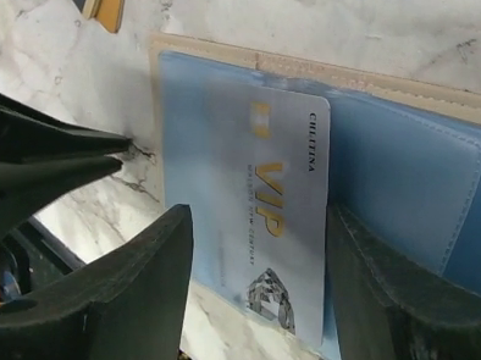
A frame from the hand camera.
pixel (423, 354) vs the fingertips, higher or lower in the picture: lower
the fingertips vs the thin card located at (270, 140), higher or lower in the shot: lower
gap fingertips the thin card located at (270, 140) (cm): 2.4
